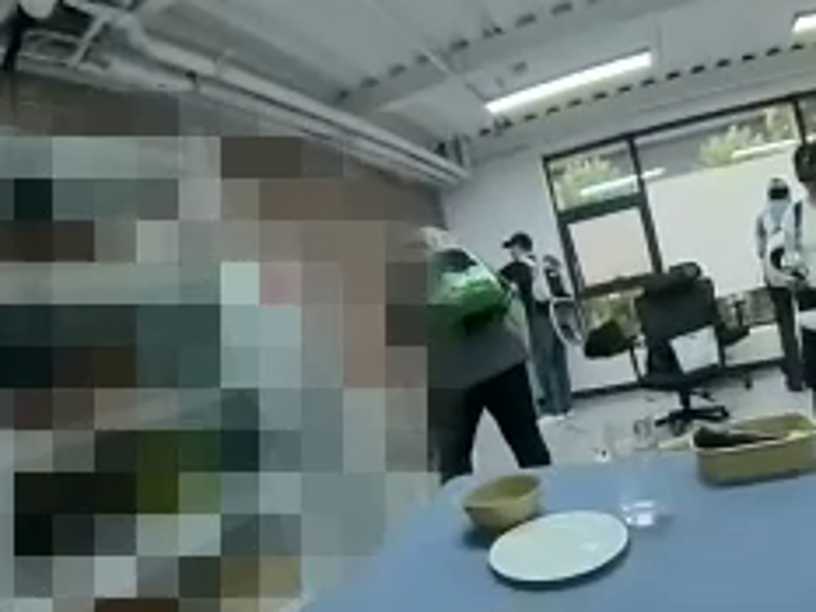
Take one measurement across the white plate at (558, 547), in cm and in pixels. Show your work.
Actual size ≈ 15.7 cm
Opposite edges: (492, 561), (630, 534)
Size in the image = √((630 − 492)² + (561 − 534)²) = 141 px
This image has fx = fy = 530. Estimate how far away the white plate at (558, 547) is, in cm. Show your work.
Depth = focal length × actual size ÷ size in the image = 530 × 15.7 ÷ 141 = 59.0 cm
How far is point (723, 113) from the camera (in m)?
4.460
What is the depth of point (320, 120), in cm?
310.5
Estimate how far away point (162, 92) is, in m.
2.133
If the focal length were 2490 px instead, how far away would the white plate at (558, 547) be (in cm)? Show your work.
Depth = focal length × actual size ÷ size in the image = 2490 × 15.7 ÷ 141 = 277.3 cm
